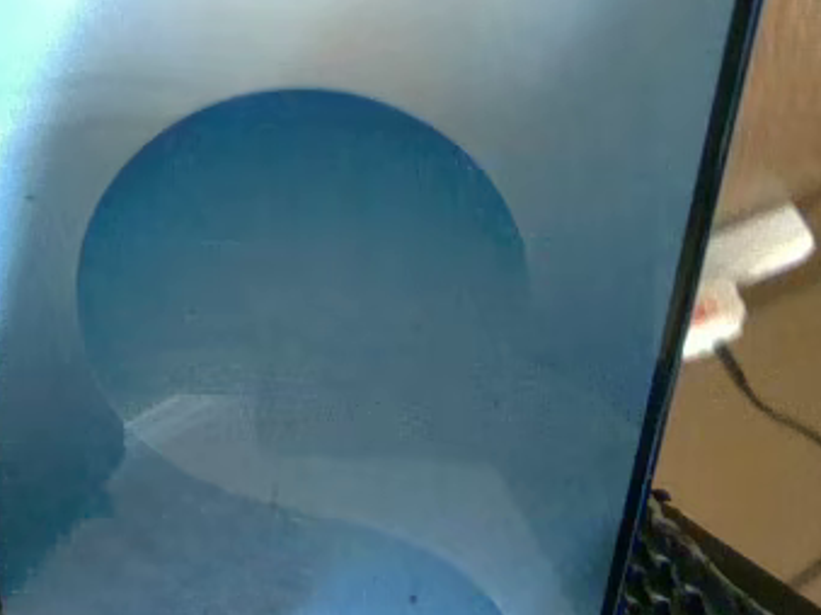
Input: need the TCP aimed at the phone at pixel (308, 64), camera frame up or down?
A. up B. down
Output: A
